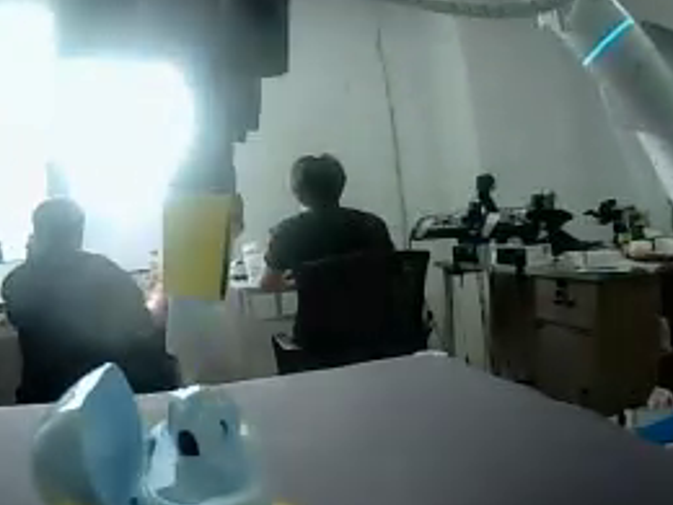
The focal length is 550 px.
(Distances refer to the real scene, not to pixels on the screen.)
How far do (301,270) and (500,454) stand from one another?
1.38m

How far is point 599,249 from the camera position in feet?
6.78

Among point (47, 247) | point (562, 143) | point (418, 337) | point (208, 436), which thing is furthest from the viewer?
point (562, 143)

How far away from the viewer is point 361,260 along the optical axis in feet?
5.75

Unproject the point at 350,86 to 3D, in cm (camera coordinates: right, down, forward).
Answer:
(10.7, -91.5, 294.5)

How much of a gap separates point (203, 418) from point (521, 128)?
10.311ft

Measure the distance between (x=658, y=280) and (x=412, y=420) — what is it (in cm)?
155.7

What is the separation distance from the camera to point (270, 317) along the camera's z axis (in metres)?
2.46

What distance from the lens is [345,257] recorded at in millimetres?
1769

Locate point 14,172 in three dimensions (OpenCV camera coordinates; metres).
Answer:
(-1.592, -0.441, 2.380)

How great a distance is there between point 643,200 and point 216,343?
2666 millimetres

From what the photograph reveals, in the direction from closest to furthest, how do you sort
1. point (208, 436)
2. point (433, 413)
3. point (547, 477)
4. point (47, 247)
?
point (208, 436)
point (547, 477)
point (433, 413)
point (47, 247)

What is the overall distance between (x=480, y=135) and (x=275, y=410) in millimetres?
2606

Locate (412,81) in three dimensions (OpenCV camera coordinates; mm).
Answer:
(477, -987, 3066)

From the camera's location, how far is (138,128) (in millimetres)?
2552

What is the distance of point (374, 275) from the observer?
1750 millimetres

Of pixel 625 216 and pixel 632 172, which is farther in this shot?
pixel 632 172

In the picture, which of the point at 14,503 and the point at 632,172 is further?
the point at 632,172

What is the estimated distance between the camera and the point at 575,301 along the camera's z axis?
172.5cm

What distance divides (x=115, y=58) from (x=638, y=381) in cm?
189.1

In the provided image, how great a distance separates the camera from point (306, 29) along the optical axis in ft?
9.41

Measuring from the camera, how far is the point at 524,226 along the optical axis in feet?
6.55

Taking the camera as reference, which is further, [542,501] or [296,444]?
[296,444]
